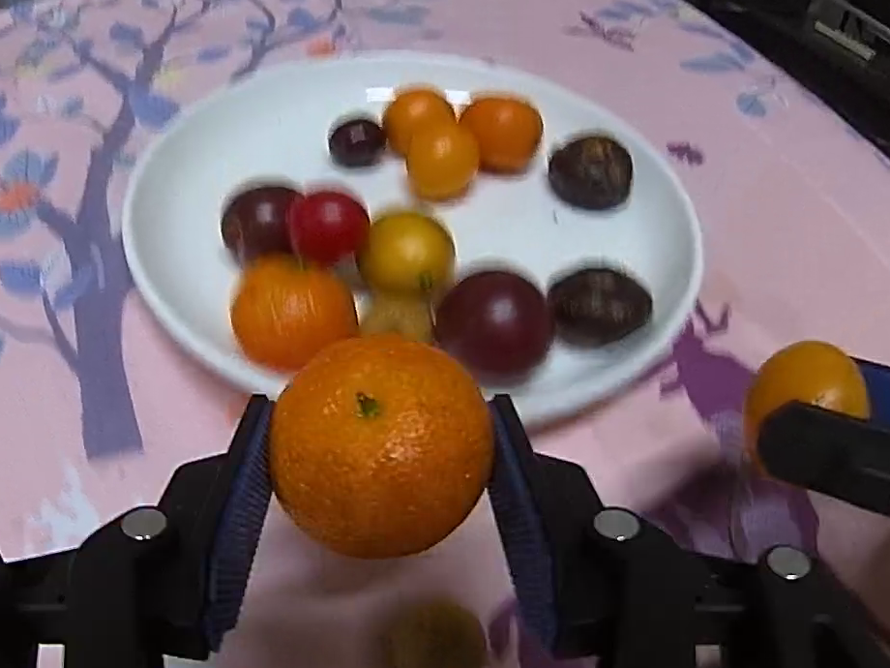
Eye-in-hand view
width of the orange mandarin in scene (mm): 42
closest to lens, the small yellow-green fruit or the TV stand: small yellow-green fruit
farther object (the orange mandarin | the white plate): white plate
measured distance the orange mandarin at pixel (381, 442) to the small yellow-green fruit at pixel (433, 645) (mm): 80
